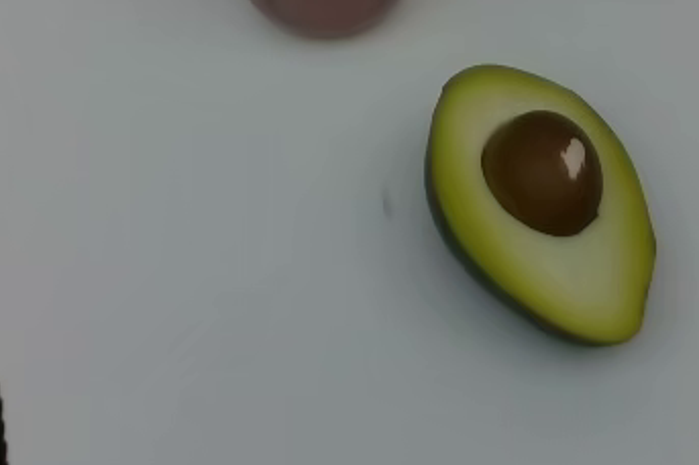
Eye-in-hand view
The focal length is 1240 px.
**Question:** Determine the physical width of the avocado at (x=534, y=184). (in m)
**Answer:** approx. 0.086 meters

